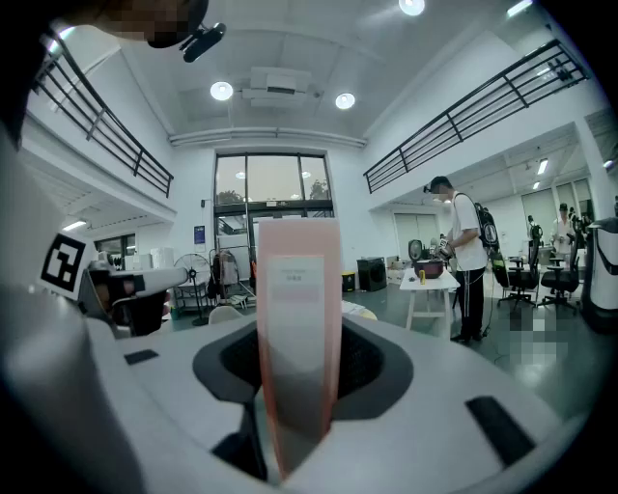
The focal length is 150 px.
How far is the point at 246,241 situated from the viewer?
3.540 m

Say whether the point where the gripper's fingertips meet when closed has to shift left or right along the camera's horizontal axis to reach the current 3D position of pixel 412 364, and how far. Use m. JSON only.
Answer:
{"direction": "right", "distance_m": 0.127}

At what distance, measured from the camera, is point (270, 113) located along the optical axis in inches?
138.64

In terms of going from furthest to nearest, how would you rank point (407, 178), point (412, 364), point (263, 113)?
point (263, 113) > point (407, 178) > point (412, 364)

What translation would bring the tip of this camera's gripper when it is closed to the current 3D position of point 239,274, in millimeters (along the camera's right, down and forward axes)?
(-1663, 706, 3202)

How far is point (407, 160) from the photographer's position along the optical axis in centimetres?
278.9

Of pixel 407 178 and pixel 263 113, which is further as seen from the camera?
pixel 263 113

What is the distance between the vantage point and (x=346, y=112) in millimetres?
3695

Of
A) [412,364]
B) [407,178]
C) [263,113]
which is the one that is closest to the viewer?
[412,364]

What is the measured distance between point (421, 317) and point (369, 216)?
316.5 centimetres

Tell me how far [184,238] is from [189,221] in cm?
43.9

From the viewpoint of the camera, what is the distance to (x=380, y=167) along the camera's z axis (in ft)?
11.833

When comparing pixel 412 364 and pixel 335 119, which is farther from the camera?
pixel 335 119

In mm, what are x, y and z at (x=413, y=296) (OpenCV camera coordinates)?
(1013, 517, 1185)

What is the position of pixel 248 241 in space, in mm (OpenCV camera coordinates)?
(-1525, -41, 3544)

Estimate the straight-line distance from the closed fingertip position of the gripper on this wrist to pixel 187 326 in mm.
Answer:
3348

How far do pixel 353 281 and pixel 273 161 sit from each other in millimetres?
4103

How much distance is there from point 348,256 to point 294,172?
9.561 feet

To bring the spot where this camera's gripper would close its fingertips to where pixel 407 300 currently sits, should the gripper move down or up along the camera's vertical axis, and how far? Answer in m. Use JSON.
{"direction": "down", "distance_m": 1.067}

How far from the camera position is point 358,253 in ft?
13.136

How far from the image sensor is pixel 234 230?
3533 millimetres

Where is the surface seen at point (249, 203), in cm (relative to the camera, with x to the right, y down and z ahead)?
(-154.7, -105.3, 359.2)

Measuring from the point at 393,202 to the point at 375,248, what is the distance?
1459 mm

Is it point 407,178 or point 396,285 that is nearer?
point 407,178

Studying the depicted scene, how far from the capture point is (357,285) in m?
3.664

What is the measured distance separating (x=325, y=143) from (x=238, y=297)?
198.65 inches

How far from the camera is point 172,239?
2812mm
